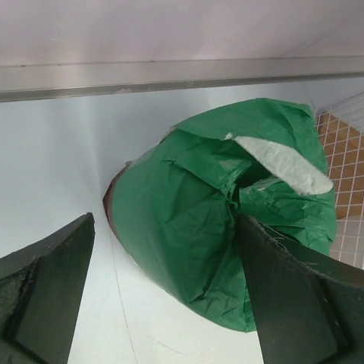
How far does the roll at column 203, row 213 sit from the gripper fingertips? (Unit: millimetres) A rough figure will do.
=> 31 mm
